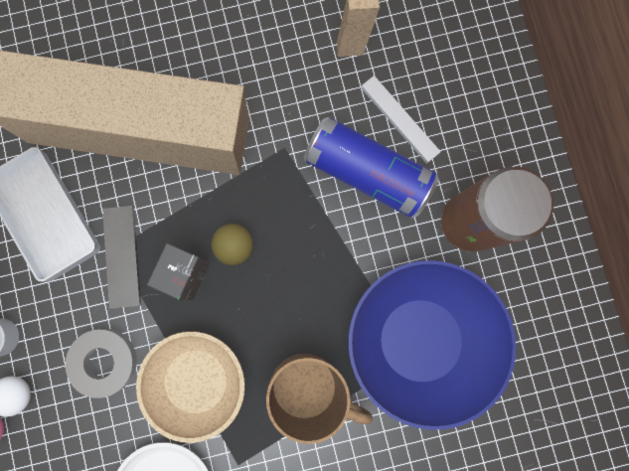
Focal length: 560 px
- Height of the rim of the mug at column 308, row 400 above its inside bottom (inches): 3.2
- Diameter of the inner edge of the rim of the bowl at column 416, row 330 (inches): 6.2
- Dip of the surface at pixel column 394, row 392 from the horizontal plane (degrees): 44
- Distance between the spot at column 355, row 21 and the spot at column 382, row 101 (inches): 3.9
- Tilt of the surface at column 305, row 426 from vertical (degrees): 3
